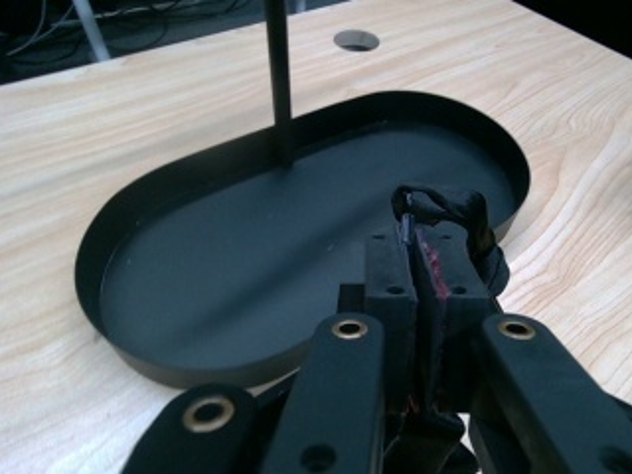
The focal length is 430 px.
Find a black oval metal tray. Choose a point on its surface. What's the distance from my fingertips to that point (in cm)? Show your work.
Where the fingertips would meet: at (402, 265), depth ≈ 11.4 cm
Black oval metal tray: at (224, 243), depth ≈ 27.1 cm
Forward = object depth - fingertip depth = 27.1 - 11.4 = 15.7 cm
Right of the fingertips ≈ -9.9 cm
Down from the fingertips ≈ -0.3 cm
Straight-line distance = √(forward² + right² + down²) = √(15.7² + (-9.9)² + (-0.3)²) = 18.6 cm
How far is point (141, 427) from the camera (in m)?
0.202
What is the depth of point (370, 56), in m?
0.440
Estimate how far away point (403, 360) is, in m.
0.080
